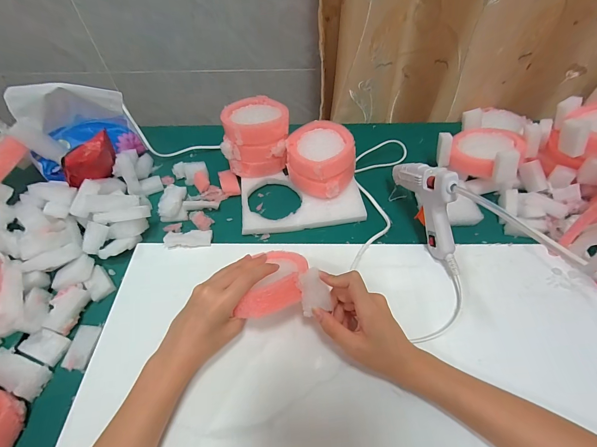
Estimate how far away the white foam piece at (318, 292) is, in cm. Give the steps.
Opposite edges: (303, 273), (311, 316)
True span: about 4.5 cm
Span in the image = sqrt((311 - 303)^2 + (316 - 273)^2) = 44 px
Focal length: about 310 px
Depth = focal length * true span / span in the image = 310 * 4.5 / 44 = 31.7 cm
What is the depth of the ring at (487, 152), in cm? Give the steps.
Opposite edges: (438, 144), (524, 161)
True span: about 13.1 cm
Span in the image = sqrt((524 - 438)^2 + (161 - 144)^2) = 88 px
Depth = focal length * true span / span in the image = 310 * 13.1 / 88 = 46.1 cm
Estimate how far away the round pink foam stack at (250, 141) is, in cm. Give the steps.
Opposite edges: (254, 96), (254, 178)
True span: about 12.7 cm
Span in the image = 178 - 96 = 82 px
Depth = focal length * true span / span in the image = 310 * 12.7 / 82 = 48.0 cm
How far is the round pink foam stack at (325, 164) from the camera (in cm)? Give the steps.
Opposite edges: (320, 120), (320, 199)
True span: about 11.8 cm
Span in the image = 199 - 120 = 79 px
Depth = focal length * true span / span in the image = 310 * 11.8 / 79 = 46.3 cm
